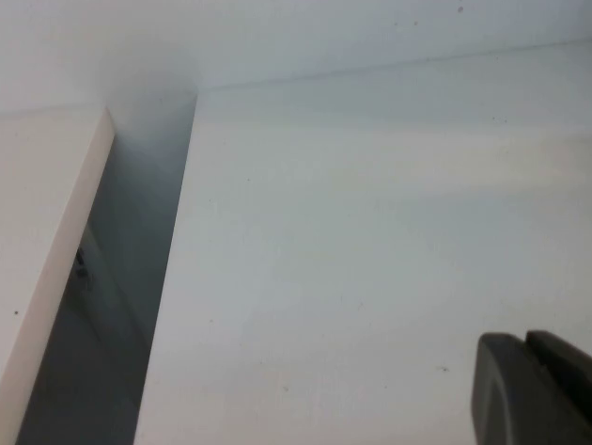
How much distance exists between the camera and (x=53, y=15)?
0.503 m

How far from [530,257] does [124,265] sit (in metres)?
0.503

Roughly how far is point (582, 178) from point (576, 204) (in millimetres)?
33

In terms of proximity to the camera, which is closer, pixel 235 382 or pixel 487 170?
pixel 235 382

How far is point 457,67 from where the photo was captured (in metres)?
0.554

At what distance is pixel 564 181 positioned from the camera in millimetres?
406

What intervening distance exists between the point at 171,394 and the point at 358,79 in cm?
37.0

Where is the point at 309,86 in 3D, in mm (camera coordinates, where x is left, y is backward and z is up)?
(-13, -545, 130)

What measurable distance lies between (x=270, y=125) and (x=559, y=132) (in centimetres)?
23.5

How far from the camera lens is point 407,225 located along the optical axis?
0.375m

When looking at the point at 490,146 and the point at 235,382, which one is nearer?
the point at 235,382

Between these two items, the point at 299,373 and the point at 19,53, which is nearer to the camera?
the point at 299,373

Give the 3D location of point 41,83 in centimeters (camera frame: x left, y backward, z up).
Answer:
(24.0, -54.0, 13.1)

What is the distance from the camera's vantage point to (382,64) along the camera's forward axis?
21.84 inches

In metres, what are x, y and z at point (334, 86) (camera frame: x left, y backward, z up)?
(-0.036, -0.542, 0.130)

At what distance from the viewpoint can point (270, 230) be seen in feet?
1.235

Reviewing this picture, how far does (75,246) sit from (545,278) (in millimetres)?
317

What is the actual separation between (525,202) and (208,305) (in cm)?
22.4

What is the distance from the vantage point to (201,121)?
19.75 inches

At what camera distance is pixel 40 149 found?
0.478 m

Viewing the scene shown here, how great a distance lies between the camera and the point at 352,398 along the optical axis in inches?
10.73
